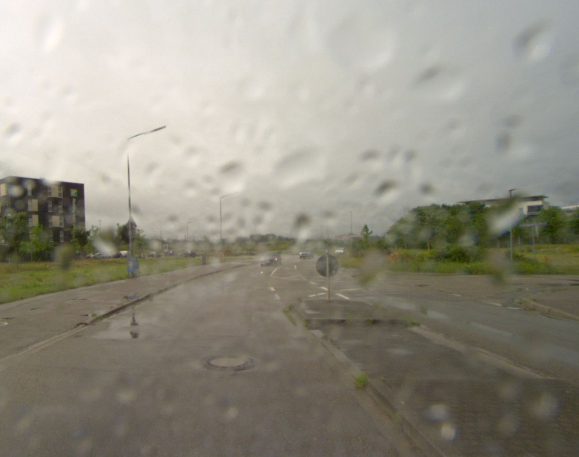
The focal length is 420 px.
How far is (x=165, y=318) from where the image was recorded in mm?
9875

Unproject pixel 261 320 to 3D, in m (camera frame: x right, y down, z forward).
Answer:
(-0.74, 2.16, 9.81)

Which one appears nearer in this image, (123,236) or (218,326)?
(218,326)

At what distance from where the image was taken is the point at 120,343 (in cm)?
692

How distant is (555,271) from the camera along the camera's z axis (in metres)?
27.9

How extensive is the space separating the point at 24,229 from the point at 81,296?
25.3 meters

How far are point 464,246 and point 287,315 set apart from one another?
81.9 ft

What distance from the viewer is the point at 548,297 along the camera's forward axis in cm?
1573

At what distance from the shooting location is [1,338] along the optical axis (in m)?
6.89

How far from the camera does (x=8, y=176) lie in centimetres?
7000

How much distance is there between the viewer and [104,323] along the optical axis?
903cm

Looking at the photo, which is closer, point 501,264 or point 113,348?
point 113,348

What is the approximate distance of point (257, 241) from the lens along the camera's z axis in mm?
78478

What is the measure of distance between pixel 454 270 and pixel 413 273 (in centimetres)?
242

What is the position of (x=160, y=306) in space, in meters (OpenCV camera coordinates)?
(-4.04, 2.39, 12.21)

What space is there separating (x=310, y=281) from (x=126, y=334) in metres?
15.5

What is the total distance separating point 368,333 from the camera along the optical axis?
8.55 meters

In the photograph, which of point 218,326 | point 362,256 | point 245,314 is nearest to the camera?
point 218,326

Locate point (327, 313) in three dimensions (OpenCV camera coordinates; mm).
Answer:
(773, 2021, 10132)

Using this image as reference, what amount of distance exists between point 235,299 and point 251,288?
4350 mm

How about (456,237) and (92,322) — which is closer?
(92,322)

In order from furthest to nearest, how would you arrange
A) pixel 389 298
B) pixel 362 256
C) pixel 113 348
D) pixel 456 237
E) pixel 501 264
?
pixel 362 256, pixel 456 237, pixel 501 264, pixel 389 298, pixel 113 348

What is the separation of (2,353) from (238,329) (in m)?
4.47
